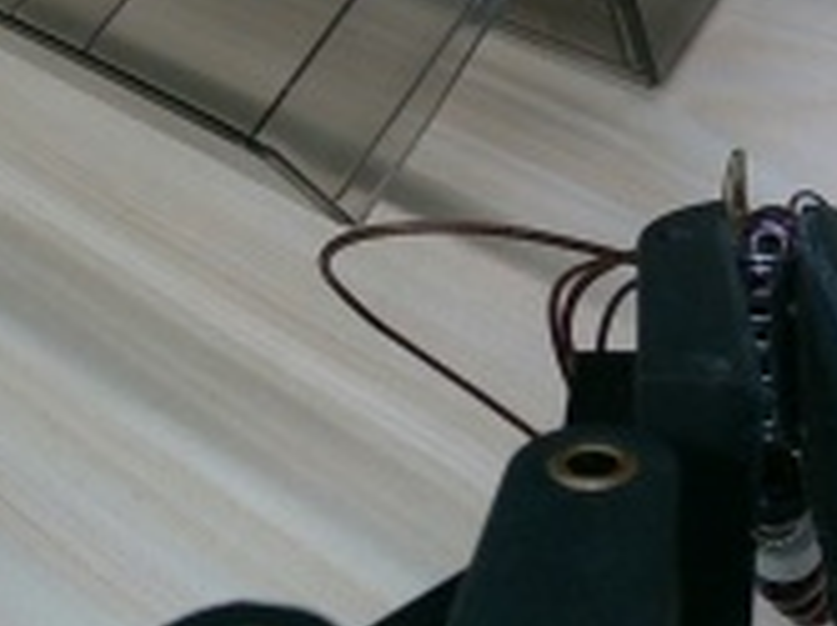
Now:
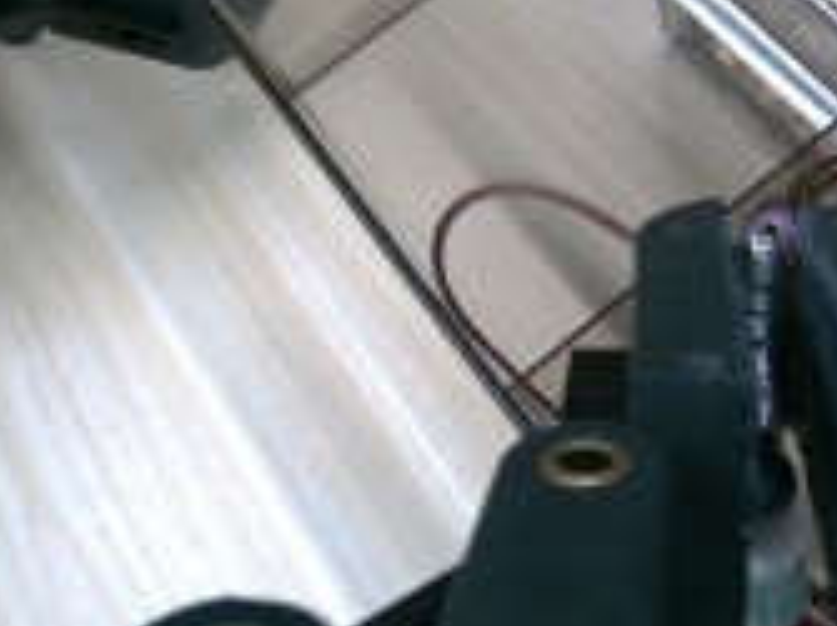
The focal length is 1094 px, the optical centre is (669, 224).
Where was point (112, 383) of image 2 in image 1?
out of view
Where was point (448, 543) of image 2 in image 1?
out of view
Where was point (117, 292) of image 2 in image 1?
out of view
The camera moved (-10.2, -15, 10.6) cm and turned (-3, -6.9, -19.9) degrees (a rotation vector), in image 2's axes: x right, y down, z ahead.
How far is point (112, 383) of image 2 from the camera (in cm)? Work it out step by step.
In image 1: out of view, so can't triangulate
Depth ≈ 23.3 cm
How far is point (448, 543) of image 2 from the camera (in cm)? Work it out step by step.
In image 1: out of view, so can't triangulate
Depth ≈ 21.1 cm
